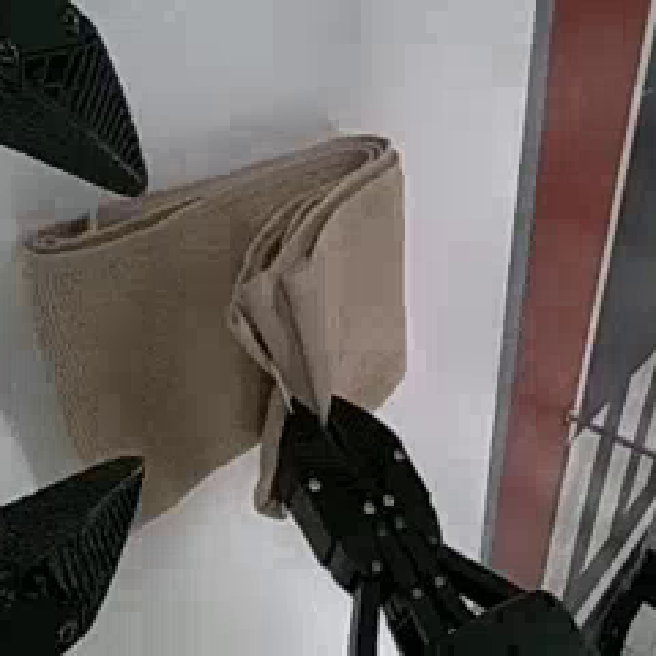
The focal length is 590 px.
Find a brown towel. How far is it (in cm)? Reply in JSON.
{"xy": [148, 291], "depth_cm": 28.3}
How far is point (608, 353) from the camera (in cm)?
360.9
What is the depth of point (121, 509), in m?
0.17
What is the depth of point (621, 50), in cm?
243.9
